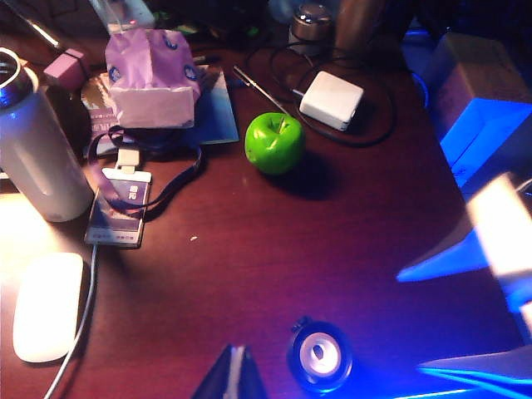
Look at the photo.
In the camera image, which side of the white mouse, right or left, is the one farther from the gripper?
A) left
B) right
A

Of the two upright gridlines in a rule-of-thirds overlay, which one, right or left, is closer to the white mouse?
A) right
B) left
B

